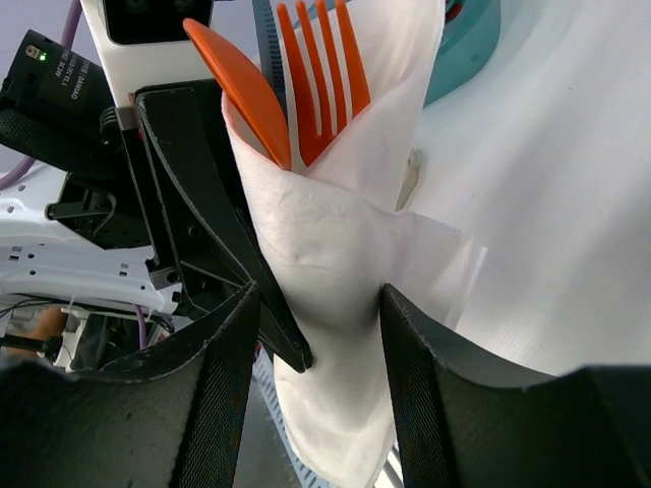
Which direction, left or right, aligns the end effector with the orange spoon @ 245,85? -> left
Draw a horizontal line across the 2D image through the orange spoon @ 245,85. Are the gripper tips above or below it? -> below
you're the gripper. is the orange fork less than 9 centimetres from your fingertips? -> yes
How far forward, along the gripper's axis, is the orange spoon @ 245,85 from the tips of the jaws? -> roughly 1.1 centimetres
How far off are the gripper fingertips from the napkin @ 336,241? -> roughly 3.6 centimetres
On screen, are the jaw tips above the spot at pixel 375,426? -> yes
